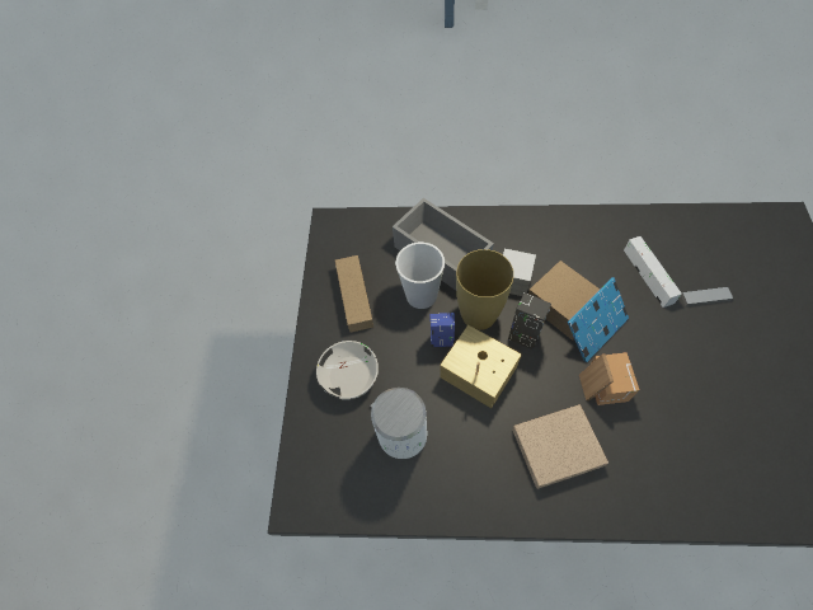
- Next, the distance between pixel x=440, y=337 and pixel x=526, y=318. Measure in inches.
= 5
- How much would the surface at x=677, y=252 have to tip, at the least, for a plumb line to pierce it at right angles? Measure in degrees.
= 0
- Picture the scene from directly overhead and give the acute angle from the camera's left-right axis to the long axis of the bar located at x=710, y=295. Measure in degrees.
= 6
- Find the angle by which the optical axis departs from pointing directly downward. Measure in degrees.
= 29
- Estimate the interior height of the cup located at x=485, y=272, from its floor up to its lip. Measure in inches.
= 5
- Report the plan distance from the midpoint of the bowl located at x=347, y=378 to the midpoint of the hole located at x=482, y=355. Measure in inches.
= 8
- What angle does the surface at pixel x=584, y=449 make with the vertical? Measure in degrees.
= 90
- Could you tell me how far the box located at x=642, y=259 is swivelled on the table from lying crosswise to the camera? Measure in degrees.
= 70
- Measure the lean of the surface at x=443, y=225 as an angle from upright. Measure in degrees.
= 2
